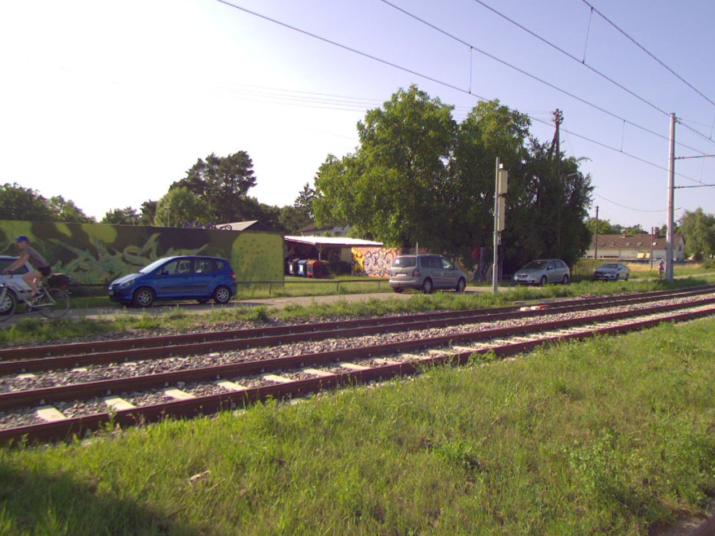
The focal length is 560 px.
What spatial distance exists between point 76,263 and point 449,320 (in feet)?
59.5

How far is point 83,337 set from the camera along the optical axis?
31.5 ft

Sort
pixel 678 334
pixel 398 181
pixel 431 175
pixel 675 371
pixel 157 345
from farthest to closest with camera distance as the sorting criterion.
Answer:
pixel 431 175 > pixel 398 181 > pixel 157 345 > pixel 678 334 > pixel 675 371

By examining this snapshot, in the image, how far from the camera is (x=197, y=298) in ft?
56.3

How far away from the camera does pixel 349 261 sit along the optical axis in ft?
168

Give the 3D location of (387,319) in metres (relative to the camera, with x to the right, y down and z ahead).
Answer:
(0.71, 1.18, 13.42)

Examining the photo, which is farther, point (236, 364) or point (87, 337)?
point (87, 337)

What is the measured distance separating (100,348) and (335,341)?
3.80 meters

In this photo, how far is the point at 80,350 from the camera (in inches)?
345

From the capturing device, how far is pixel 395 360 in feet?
26.5

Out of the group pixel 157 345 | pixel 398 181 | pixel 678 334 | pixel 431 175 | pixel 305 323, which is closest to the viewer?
pixel 678 334

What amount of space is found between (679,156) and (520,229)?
33.1ft

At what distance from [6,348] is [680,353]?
9751 mm

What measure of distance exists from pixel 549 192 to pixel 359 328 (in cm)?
3034

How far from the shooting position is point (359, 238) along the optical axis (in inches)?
2289

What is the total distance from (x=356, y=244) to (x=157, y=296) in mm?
35618

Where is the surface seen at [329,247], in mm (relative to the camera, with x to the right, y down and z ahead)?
(-2647, -1866, 52493)

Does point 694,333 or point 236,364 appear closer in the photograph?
point 236,364

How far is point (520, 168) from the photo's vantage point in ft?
130

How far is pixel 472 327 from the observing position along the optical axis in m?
11.7

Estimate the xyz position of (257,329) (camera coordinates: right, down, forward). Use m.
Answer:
(-1.96, 1.16, 10.94)

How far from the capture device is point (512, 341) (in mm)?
9969

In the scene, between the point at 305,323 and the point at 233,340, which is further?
the point at 305,323
